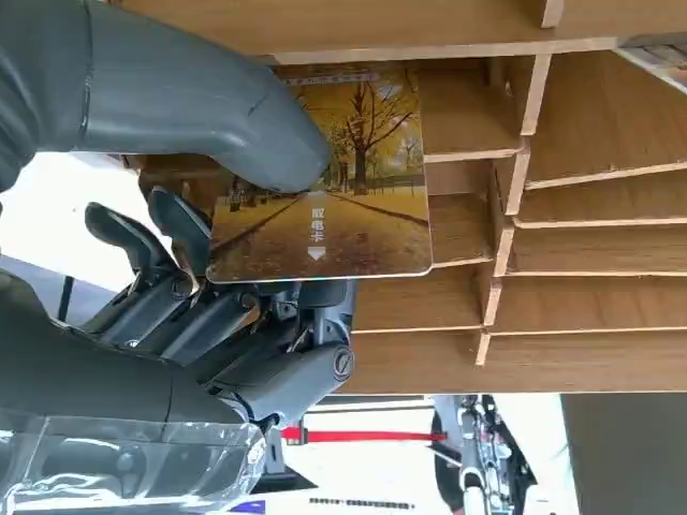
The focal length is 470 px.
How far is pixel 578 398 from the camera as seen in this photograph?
0.256 m

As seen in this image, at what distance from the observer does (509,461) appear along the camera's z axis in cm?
194.1

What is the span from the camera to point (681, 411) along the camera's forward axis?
0.767 ft

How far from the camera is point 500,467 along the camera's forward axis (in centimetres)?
194.7

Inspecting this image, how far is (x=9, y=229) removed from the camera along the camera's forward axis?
1.183 ft

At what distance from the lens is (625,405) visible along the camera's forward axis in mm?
245
